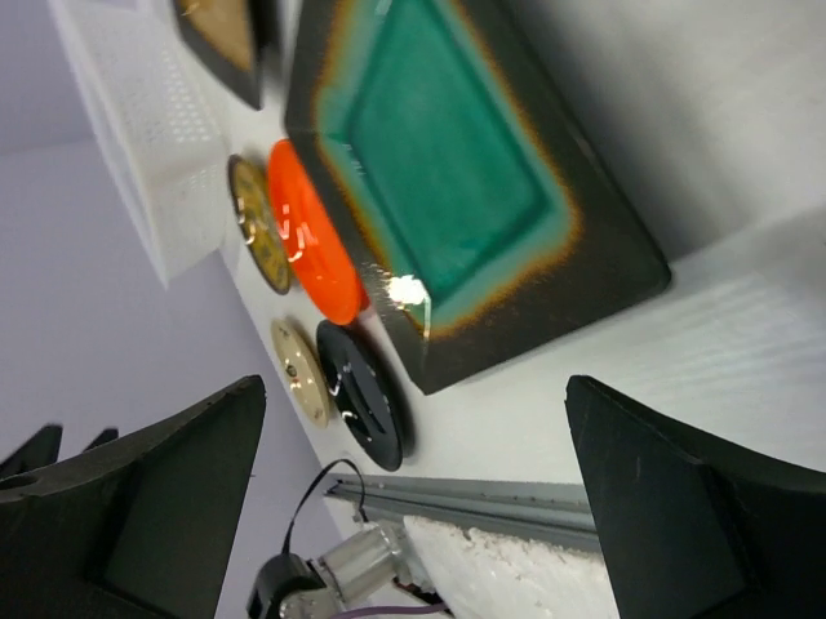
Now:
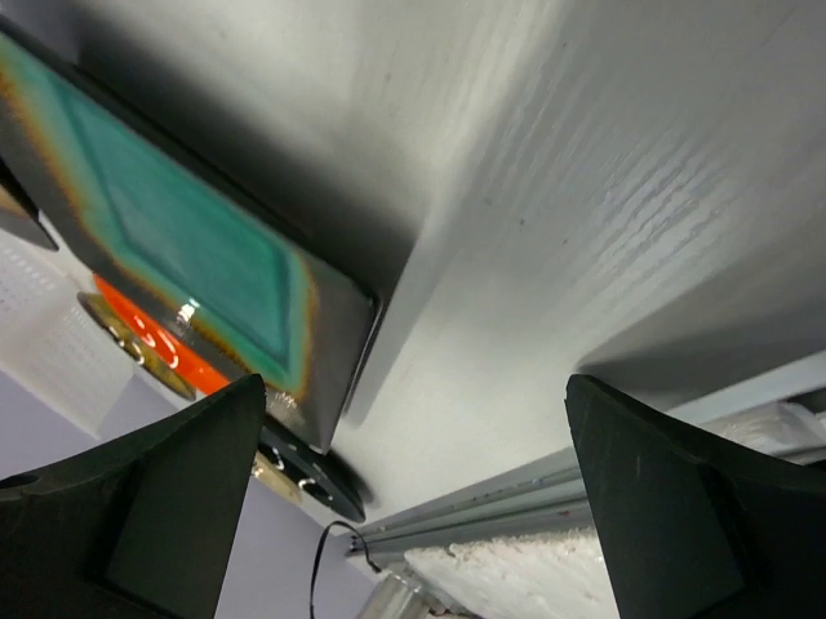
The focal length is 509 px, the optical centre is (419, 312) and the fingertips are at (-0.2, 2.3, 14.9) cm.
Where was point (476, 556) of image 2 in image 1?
[501, 548]
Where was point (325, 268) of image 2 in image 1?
[614, 239]
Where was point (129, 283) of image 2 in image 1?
[320, 166]
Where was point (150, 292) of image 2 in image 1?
[336, 183]
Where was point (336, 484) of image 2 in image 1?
[394, 424]
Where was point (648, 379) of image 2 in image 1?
out of view
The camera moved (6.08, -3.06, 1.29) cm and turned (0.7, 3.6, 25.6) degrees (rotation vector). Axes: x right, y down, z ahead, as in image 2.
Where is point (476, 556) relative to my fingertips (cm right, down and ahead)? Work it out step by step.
Same point in image 1: (501, 548)
Lens distortion: small
Corrected for the turn = (501, 548) rotated by (-0.7, -3.6, -25.6) degrees = (564, 501)
Disparity in x = 564 − 476 = 88 px
Pixels from centre = 564 − 419 = 145 px
Depth = (focal length × move right − pixels from centre × move ahead) / disparity = (509 × 6.08 − 145 × 1.29) / 88 = (3094.72 − 187.05) / 88 = 2907.67 / 88 = 33.0 cm
Right of the camera = (x − centre x) × depth / focal length = (476 − 419) × 33.0 / 509 = 3.7 cm
Down from the camera = (y − centre y) × depth / focal length = (556 − 312) × 33.0 / 509 = 15.8 cm
From the fingertips = (right, down, depth) − fingertips = (3.7, 15.8, 33.0) − (-0.2, 2.3, 14.9) = (3.9, 13.5, 18.1) cm
Between the fingers? no
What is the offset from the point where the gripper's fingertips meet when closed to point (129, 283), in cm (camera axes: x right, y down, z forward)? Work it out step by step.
Same point in image 1: (320, 166)
Lens distortion: small
Corrected for the turn = (320, 166) rotated by (-0.7, -3.6, -25.6) degrees = (235, 235)
Disparity in x = 235 − 129 = 106 px
Pixels from centre = 235 − 419 = -184 px
Depth = (focal length × move right − pixels from centre × move ahead) / disparity = (509 × 6.08 − (-184) × 1.29) / 106 = (3094.72 − (-237.36)) / 106 = 3332.08 / 106 = 31.4 cm
Right of the camera ≈ -18.1 cm
Down from the camera ≈ -1.9 cm
From the fingertips = (right, down, depth) − fingertips = (-18.1, -1.9, 31.4) − (-0.2, 2.3, 14.9) = (-17.9, -4.2, 16.5) cm
Between the fingers? no
